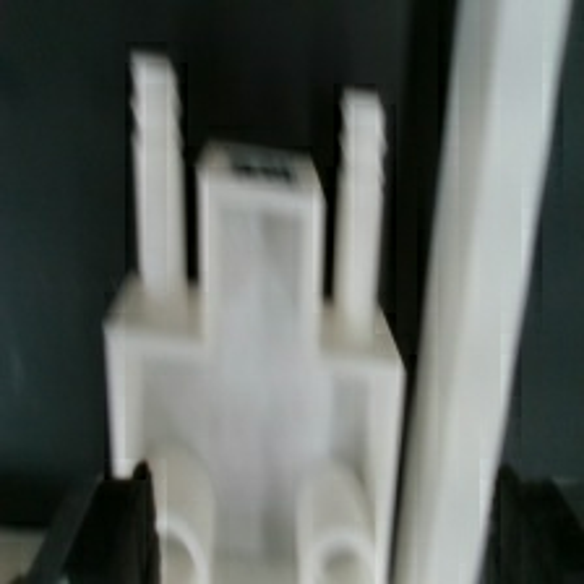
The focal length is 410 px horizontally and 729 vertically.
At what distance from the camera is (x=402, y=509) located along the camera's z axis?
0.183 metres

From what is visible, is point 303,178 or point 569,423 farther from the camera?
point 569,423

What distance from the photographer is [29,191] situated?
0.505 feet

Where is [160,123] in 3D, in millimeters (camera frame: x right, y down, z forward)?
(-48, -32, 145)

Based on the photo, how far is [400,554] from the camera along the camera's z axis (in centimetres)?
18.8

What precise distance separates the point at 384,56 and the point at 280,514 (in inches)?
4.48

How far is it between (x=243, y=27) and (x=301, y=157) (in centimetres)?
3.3

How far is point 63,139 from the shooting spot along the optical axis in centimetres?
15.1

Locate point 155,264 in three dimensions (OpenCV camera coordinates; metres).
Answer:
(-0.053, -0.005, 0.154)

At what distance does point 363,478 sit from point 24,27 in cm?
15.9

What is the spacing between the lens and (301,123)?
15.5 cm

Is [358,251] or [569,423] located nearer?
[358,251]

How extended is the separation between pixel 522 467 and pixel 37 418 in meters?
0.213

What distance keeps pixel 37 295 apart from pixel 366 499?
0.456 feet

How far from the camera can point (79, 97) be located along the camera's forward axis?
148 mm

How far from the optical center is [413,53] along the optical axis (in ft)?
0.500

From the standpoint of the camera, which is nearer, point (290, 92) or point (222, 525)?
point (290, 92)

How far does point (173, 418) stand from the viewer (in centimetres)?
16.6

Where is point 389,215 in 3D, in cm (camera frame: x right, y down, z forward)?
(3.7, -1.6, 16.3)

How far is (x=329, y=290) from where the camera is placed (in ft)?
0.549
